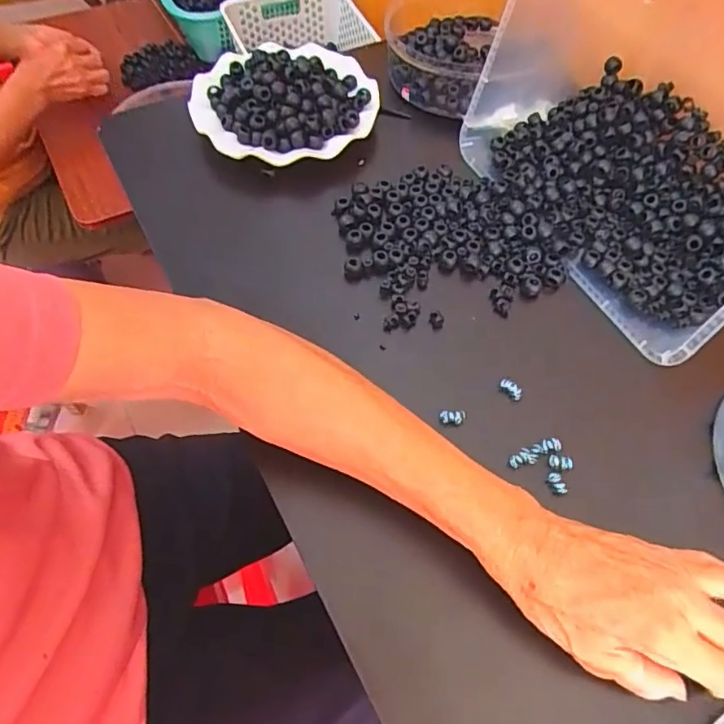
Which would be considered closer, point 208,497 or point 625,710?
point 625,710

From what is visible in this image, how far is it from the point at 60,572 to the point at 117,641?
0.06 m

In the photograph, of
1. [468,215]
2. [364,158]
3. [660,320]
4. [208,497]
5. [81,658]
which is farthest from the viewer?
[208,497]

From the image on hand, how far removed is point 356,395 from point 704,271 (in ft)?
1.06

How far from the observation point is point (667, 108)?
0.47 meters

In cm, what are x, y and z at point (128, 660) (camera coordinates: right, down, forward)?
(-15.8, 20.3, 36.9)

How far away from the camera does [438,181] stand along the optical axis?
1.665 ft

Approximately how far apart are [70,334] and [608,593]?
29.0 centimetres

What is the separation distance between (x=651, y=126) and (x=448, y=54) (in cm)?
25.1

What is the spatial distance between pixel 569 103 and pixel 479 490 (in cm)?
41.7

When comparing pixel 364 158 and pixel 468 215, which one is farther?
pixel 364 158

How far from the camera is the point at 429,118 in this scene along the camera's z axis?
0.59m

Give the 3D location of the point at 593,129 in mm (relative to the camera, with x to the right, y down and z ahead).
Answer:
(221, -221, 503)

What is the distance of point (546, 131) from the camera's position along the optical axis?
0.52 metres

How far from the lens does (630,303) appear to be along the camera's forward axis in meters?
0.43

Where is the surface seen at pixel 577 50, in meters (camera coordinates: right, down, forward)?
(0.278, -0.402, 0.683)

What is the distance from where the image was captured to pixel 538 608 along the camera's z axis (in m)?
0.28

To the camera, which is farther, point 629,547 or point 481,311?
point 481,311

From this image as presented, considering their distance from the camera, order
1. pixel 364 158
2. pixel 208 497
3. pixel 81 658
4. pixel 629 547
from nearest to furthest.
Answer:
pixel 629 547, pixel 81 658, pixel 364 158, pixel 208 497

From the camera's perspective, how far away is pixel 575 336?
1.406ft

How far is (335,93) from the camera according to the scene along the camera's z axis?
1.831 feet

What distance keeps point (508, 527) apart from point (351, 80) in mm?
506

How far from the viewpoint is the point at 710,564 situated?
0.29m
